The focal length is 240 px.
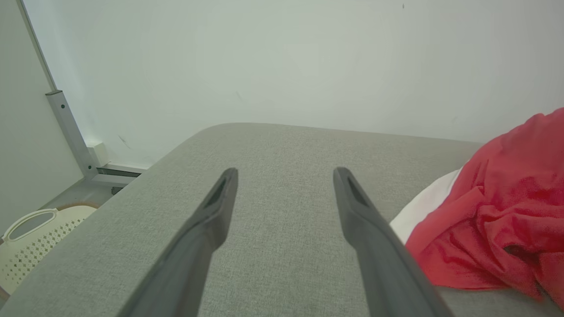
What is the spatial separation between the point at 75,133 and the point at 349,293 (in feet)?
3.052

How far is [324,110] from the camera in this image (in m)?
0.654

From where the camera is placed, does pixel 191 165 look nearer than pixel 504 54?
Yes

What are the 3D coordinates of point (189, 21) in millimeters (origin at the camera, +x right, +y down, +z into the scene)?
(-237, -353, 622)

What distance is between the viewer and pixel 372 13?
540 mm

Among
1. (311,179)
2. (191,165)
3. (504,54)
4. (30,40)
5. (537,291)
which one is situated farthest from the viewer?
(30,40)

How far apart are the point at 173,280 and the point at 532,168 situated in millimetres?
362

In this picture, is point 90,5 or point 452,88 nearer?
point 452,88

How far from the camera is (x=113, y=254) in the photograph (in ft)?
0.786

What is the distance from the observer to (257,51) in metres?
0.622

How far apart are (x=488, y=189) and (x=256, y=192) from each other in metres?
0.270

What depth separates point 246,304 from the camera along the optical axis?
0.196 meters

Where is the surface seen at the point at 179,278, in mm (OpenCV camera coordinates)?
(-27, 32, 61)

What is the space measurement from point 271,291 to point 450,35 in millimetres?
639

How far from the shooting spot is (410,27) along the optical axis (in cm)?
53.6

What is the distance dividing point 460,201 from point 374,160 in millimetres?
136

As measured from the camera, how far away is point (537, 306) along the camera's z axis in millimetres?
179

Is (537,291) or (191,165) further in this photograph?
(191,165)

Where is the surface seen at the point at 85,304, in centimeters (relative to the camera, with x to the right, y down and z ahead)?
(-17.7, 13.1, 19.9)

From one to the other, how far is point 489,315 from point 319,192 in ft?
0.634

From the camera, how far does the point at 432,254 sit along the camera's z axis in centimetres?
21.3

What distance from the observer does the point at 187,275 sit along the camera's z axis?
63mm

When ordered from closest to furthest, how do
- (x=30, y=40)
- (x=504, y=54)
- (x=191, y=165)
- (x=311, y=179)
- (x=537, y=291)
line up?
(x=537, y=291)
(x=311, y=179)
(x=191, y=165)
(x=504, y=54)
(x=30, y=40)
